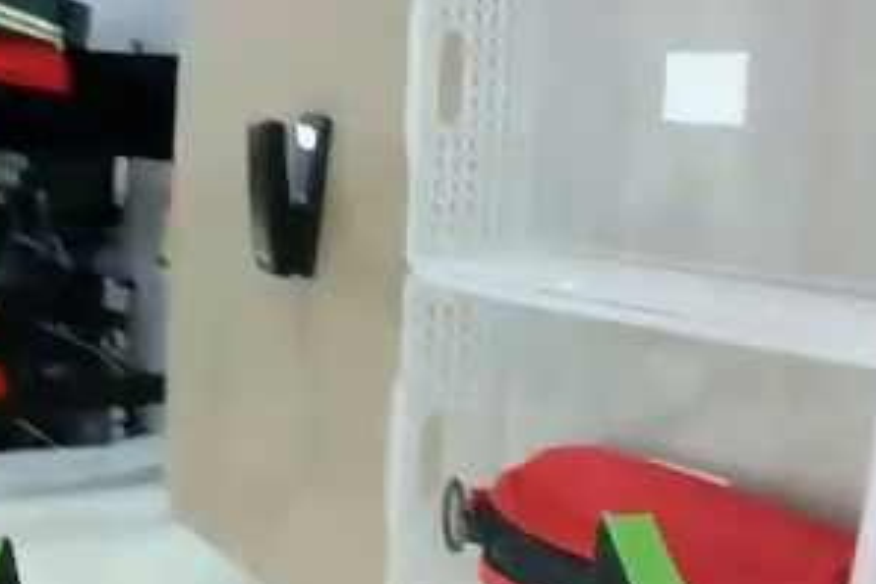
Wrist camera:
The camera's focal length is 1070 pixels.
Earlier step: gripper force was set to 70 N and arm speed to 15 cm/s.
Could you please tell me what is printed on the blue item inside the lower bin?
The item in the lower bin is actually red, not blue.
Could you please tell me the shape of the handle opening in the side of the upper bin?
It is a long, narrow slot with rounded ends.
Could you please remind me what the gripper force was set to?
70 N
Quick one: the pouch seen at (738, 553) or the empty basket seen at (673, 63), which is farther out from the camera?
The empty basket, it's more distant.
Could you tell me the width of the stapler seen at (284, 193)?
Looks like 2.1 inches.
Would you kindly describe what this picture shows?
A slightly blurry view shows a black stapler-like object on a beige surface beside two white plastic bins, one of which holds a red item with a black band and a metal ring, with dark clutter at the left.
How long is the stapler seen at (284, 193), measured along its longest visible side?
That's around 4.7 inches.
